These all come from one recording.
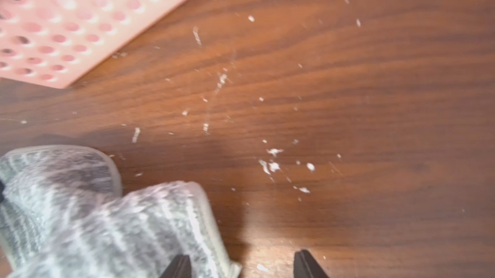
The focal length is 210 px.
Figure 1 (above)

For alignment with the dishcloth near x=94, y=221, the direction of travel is left.
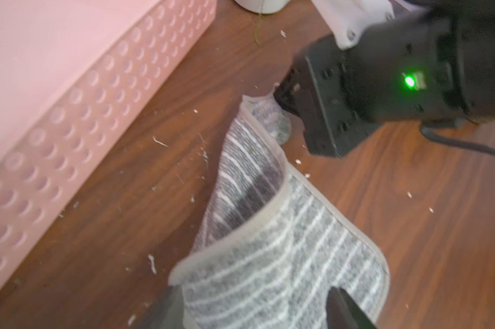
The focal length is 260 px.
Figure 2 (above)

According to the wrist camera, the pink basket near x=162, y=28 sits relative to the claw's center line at 6.7 cm up.
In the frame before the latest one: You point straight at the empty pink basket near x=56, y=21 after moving 12.2 cm left and 9.4 cm up.
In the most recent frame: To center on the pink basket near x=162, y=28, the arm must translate left.
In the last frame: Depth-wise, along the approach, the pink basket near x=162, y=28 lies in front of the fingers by 14.7 cm.
